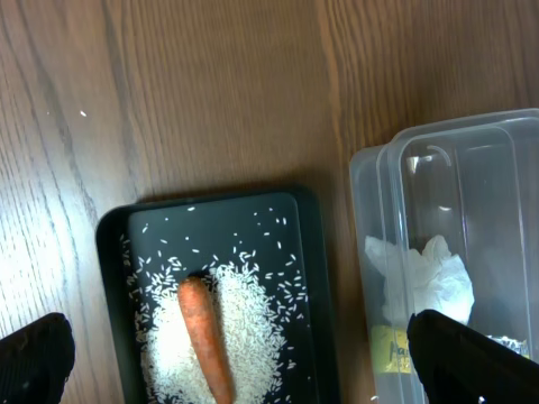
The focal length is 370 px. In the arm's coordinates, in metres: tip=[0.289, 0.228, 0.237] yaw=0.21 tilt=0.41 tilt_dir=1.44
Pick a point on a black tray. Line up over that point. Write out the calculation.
Black tray: at (207, 219)
Spot straight below the gripper: (199, 219)
Error right in the image ≈ 0.007 m
Error up in the image ≈ 0.000 m
Image right, in the arm's axes = (cos(yaw), sin(yaw)) = (cos(0.21), sin(0.21)) = (0.978, 0.208)
Image up, in the arm's axes = (-sin(yaw), cos(yaw)) = (-0.208, 0.978)
Move = error right · image right + error up · image up = 0.007 · (0.978, 0.208) + 0.000 · (-0.208, 0.978) = (0.007, 0.001) m
New position = tip + move = (0.289, 0.228) + (0.007, 0.001) = (0.296, 0.229) m
Length of the move = √(0.007² + 0.001²) = 0.007 m
Lined up to begin with (within 0.02 m)? 0.007 < 0.02, so yes
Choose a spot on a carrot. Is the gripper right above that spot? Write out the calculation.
Carrot: at (194, 301)
Spot straight below the gripper: (199, 219)
Error right in the image ≈ -0.004 m
Error up in the image ≈ -0.069 m
Image right, in the arm's axes = (cos(yaw), sin(yaw)) = (cos(0.21), sin(0.21)) = (0.978, 0.208)
Image up, in the arm's axes = (-sin(yaw), cos(yaw)) = (-0.208, 0.978)
Move = error right · image right + error up · image up = -0.004 · (0.978, 0.208) + (-0.069) · (-0.208, 0.978) = (0.010, -0.068) m
New position = tip + move = (0.289, 0.228) + (0.010, -0.068) = (0.299, 0.160) m
Length of the move = √(0.010² + (-0.068)²) = 0.069 m
Lined up (within 0.02 m)? 0.069 ≥ 0.02, so no
